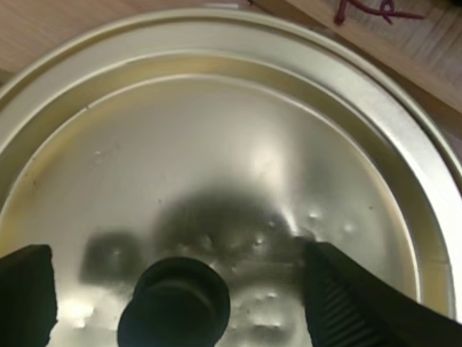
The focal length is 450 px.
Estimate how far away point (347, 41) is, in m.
0.18
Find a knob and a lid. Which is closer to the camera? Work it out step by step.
Knob: at (173, 321), depth ≈ 10.3 cm
Lid: at (196, 152), depth ≈ 13.4 cm
Compare the depths: 10.3 < 13.4
Closer to the camera: knob
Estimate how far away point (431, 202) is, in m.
0.12
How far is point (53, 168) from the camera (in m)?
0.14
